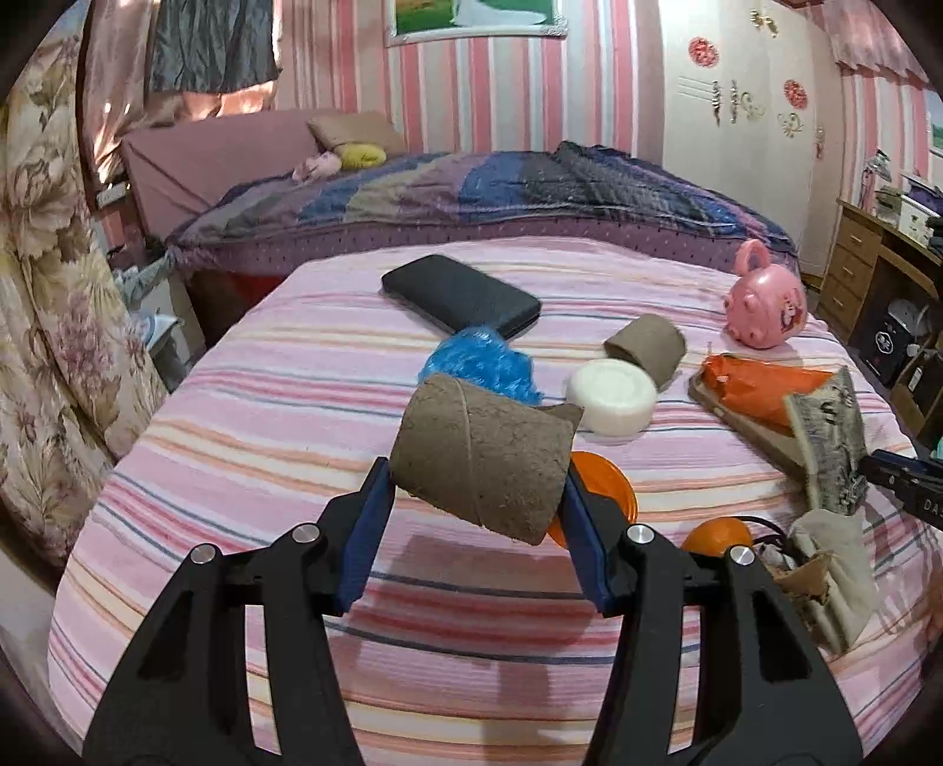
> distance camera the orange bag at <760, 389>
201 mm
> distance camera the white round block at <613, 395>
211 mm
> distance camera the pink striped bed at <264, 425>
218 mm
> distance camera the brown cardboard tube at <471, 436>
107 mm
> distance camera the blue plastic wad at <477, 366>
198 mm
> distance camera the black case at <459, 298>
318 mm
